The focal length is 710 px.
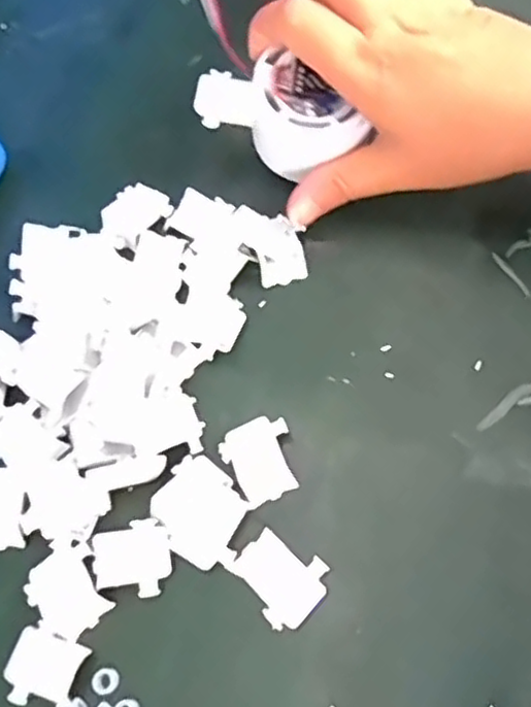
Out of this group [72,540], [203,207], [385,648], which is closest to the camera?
[385,648]

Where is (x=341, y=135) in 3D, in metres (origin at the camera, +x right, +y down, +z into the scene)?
(0.034, -0.098, 0.311)

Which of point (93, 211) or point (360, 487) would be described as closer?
point (360, 487)

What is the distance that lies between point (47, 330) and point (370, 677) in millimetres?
204

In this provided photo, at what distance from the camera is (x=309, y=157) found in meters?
0.327

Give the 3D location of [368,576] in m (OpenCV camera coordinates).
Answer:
(0.041, 0.088, 0.285)

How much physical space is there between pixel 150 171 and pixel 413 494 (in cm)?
20.9

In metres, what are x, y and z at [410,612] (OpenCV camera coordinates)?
(0.057, 0.100, 0.280)

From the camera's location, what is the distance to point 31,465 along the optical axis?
321 millimetres

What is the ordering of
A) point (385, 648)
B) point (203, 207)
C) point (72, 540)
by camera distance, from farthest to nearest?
point (203, 207)
point (72, 540)
point (385, 648)

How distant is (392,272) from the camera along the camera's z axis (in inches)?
12.99

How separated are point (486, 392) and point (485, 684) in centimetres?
11.2

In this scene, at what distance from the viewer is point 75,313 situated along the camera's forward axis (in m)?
0.341

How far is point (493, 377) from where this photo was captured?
1.000 ft

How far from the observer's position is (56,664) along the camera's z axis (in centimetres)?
29.4

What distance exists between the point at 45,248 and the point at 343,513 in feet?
0.644

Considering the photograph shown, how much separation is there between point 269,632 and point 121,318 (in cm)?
15.1

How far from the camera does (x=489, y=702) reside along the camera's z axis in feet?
0.865

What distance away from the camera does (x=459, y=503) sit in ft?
0.947

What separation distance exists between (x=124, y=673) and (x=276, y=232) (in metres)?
0.198

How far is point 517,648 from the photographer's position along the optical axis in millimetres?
268

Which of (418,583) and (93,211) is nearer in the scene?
(418,583)

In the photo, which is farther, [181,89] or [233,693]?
[181,89]
